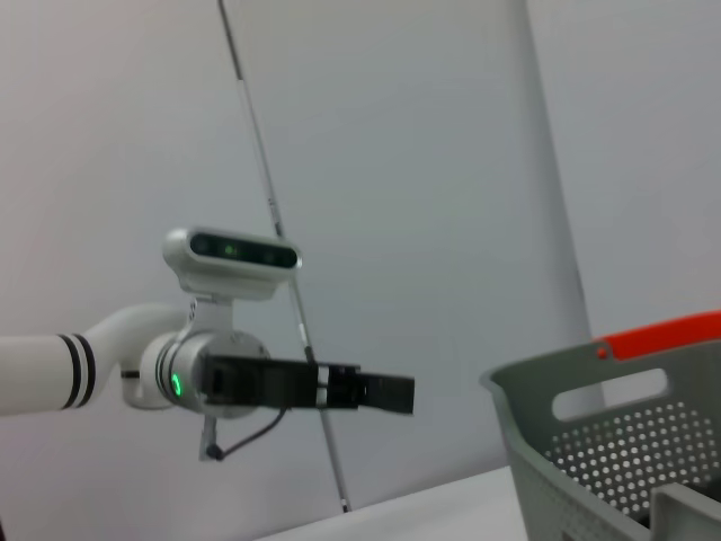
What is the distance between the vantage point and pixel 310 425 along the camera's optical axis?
0.833 m

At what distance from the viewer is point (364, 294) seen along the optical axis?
2.746 ft

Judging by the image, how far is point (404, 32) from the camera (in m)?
0.824

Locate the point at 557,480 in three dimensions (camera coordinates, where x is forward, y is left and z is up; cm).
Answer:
(43.8, -12.1, -13.2)

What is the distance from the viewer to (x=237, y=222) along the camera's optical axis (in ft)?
2.645

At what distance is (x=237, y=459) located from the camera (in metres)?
0.822

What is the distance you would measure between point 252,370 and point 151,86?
1.514 ft

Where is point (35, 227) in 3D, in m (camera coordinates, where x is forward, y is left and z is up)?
(0.774, 0.373, 0.052)

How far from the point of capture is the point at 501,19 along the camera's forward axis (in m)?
0.849

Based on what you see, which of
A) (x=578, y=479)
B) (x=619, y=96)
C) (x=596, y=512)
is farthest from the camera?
(x=619, y=96)

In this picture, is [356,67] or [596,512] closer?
[596,512]

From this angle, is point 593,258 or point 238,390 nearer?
point 238,390

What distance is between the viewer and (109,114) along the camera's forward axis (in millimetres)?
771

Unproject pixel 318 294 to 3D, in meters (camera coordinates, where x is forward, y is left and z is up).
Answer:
(0.828, 0.060, -0.026)

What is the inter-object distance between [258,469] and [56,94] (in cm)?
48.8

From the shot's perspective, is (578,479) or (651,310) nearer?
(578,479)

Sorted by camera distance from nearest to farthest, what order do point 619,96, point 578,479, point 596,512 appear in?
point 596,512 < point 578,479 < point 619,96

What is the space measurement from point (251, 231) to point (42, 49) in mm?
299

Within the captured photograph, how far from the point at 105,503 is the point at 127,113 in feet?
1.481

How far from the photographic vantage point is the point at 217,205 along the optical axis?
80.1 centimetres

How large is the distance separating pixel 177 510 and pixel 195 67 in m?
0.517

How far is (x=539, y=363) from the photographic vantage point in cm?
60.0

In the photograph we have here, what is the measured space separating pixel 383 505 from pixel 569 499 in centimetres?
43.0
